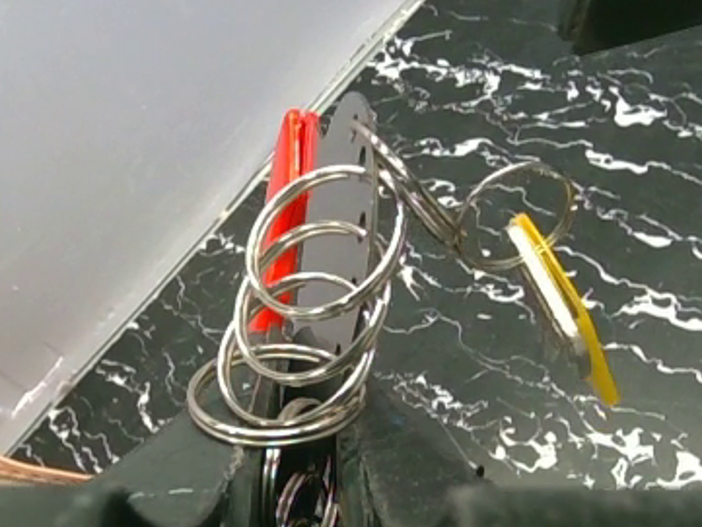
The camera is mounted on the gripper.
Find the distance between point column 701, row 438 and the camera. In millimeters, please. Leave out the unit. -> 467
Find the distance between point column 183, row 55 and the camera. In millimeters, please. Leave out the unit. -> 688
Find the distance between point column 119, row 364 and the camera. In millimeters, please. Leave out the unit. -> 674
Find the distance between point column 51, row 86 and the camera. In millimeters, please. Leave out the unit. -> 611
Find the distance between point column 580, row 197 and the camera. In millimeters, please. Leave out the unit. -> 606
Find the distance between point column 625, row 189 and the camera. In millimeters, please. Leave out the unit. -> 595
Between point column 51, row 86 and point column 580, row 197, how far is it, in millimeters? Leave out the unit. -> 435
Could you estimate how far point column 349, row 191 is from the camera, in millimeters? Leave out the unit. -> 130
